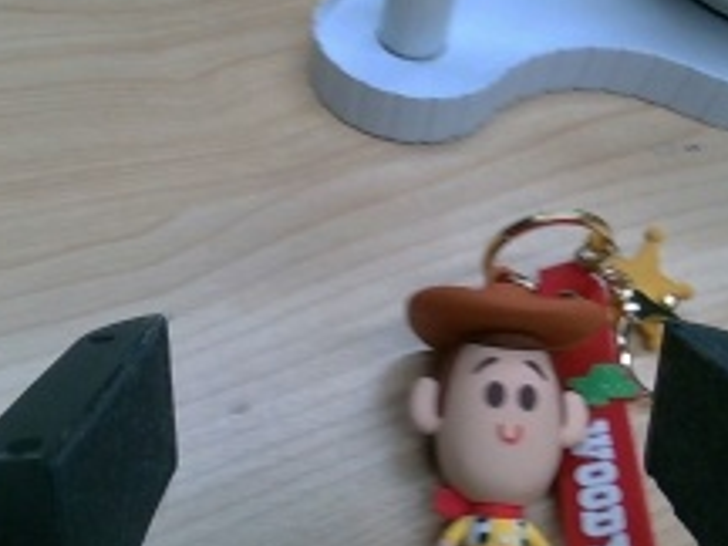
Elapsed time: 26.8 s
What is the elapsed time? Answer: 26.8 s
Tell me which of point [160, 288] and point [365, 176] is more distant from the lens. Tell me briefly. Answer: It's point [365, 176].
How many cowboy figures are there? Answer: One
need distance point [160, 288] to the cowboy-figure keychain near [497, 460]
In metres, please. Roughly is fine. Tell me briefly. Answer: approx 0.11 m
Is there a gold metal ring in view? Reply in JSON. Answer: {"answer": "yes"}
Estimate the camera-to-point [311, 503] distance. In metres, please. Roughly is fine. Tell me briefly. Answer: Maybe 0.20 m.
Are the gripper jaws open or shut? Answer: Open
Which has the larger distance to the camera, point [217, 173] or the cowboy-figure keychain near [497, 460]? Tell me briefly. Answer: That's point [217, 173].
